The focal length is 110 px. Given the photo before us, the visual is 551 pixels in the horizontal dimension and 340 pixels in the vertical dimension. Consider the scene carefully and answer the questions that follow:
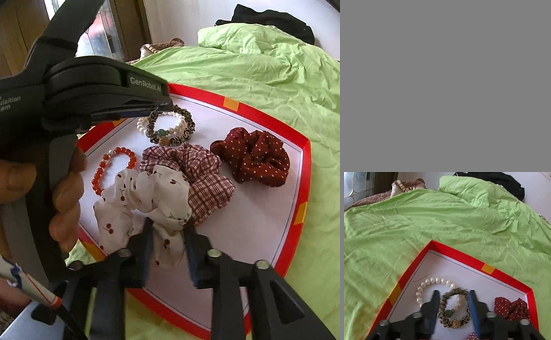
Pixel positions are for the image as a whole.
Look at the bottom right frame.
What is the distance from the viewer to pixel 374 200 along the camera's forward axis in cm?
36.2

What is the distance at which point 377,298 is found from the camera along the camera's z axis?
129mm

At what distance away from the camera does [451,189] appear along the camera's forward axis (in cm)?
47.1

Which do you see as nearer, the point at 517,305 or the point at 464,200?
the point at 517,305

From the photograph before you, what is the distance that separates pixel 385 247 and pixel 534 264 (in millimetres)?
487

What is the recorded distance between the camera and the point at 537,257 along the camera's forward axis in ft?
1.24

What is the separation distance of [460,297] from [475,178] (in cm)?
52.4

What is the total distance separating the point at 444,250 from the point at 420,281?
0.08 meters

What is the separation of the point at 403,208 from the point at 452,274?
0.27 m

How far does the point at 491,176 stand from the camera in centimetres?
46.2

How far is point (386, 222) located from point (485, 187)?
0.43 m

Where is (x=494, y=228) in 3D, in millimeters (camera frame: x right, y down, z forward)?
(182, -110, 404)

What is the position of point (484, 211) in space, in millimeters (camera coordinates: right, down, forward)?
(135, -168, 387)

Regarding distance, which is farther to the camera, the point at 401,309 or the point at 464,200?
the point at 464,200

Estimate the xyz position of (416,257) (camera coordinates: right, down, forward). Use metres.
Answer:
(-0.048, 0.002, 0.172)

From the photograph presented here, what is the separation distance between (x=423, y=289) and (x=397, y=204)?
0.31 m

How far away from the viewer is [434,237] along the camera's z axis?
0.850ft

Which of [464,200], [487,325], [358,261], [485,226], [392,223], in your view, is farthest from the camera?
[464,200]

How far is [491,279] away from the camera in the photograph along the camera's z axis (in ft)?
0.73

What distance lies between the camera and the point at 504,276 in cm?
21.6

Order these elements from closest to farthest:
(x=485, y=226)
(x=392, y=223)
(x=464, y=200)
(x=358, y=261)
(x=358, y=261) < (x=392, y=223) < (x=485, y=226) < (x=464, y=200)

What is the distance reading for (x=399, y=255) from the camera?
19.3 centimetres

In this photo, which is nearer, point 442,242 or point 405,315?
point 405,315
